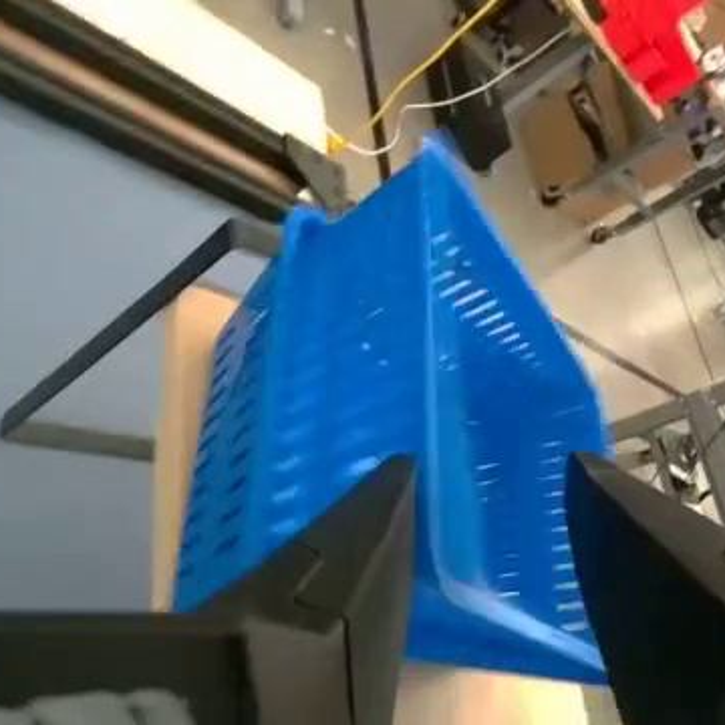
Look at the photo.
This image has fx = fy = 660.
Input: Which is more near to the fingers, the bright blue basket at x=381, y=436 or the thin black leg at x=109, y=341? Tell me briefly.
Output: The bright blue basket is the closer one.
